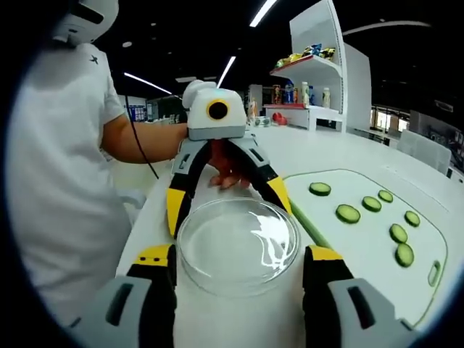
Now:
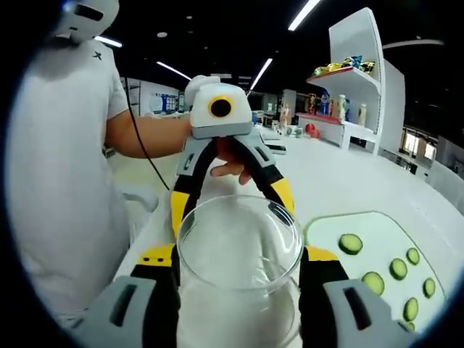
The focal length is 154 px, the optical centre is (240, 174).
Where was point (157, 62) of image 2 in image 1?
[124, 73]
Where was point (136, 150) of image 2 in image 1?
[125, 150]
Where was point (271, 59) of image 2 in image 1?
[234, 57]
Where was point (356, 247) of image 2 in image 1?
[325, 190]
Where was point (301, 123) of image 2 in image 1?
[269, 113]
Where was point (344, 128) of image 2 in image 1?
[309, 112]
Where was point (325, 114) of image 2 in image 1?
[290, 102]
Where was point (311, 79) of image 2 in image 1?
[274, 71]
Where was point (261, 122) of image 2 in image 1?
hidden
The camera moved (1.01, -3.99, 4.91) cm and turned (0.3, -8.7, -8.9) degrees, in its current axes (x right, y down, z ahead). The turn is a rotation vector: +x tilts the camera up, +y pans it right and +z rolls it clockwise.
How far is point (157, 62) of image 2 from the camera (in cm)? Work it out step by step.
In image 1: (124, 73)
Lens distortion: too large to triangulate
Estimated depth ≈ 323.0 cm
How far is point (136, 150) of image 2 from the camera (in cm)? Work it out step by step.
In image 1: (125, 150)
Lens distortion: too large to triangulate
Estimated depth ≈ 26.9 cm
